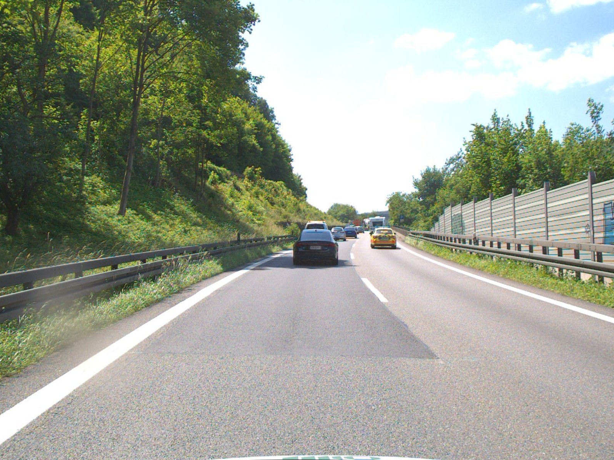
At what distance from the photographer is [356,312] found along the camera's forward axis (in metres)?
11.4

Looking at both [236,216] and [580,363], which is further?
[236,216]

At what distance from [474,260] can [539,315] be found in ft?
50.2

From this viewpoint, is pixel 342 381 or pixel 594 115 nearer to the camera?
pixel 342 381

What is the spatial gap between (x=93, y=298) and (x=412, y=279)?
1109cm

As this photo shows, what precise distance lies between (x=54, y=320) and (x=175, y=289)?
594cm

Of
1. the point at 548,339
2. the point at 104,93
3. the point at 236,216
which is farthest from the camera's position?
the point at 236,216

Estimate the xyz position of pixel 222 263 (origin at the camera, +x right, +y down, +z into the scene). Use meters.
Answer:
(-2.97, 1.14, 21.75)

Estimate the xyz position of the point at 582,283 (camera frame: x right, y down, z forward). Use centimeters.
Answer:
(737, 136, 1668)

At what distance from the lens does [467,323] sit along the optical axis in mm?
10380

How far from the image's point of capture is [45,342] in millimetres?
7355

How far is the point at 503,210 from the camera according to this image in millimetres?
29222

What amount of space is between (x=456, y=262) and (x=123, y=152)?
2370cm

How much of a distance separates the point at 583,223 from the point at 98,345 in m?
16.9

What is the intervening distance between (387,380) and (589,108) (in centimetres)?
2294

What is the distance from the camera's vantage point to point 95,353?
7.30 meters

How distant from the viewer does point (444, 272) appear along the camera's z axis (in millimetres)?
22861

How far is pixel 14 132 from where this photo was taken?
68.8ft

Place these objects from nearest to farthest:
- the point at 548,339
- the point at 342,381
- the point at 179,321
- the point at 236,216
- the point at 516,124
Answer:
the point at 342,381, the point at 548,339, the point at 179,321, the point at 516,124, the point at 236,216

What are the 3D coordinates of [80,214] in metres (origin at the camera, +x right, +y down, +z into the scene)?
(-11.34, -0.75, 30.84)

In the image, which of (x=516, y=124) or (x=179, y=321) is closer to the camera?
(x=179, y=321)

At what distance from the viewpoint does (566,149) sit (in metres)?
30.0

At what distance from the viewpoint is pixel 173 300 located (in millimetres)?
12634
